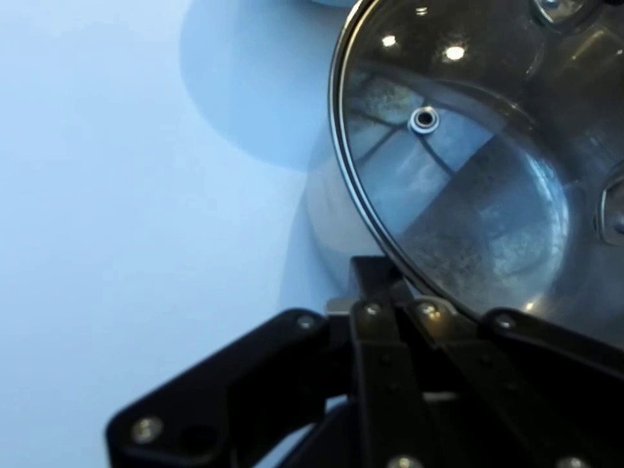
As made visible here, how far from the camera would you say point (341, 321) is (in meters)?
0.13

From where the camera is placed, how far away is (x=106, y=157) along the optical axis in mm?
245

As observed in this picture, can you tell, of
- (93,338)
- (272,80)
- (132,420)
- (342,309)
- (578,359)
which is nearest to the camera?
(132,420)

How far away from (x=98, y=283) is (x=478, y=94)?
20.5cm

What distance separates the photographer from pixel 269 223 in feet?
0.83

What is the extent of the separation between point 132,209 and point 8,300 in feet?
0.23

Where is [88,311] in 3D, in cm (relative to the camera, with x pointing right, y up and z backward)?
(-10.7, -3.7, -22.2)

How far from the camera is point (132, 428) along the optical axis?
84 mm

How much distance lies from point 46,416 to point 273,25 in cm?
24.5

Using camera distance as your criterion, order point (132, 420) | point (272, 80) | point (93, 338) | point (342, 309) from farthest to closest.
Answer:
point (272, 80) > point (93, 338) > point (342, 309) > point (132, 420)

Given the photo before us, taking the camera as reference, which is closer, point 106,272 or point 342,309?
point 342,309

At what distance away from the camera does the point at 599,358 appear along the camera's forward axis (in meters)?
0.11

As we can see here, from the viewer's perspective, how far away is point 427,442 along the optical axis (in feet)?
0.25

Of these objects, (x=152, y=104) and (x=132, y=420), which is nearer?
(x=132, y=420)

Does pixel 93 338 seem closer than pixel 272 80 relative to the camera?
Yes

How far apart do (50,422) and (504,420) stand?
201 millimetres

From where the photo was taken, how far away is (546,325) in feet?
0.40

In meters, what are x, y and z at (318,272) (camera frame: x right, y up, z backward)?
(0.003, -0.020, -0.252)

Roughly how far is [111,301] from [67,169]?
73 mm

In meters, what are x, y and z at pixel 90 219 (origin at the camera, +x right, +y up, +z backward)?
(-0.112, 0.007, -0.234)

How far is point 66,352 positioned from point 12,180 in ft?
0.30

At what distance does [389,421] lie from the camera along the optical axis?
3.12 inches

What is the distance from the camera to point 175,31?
0.906ft
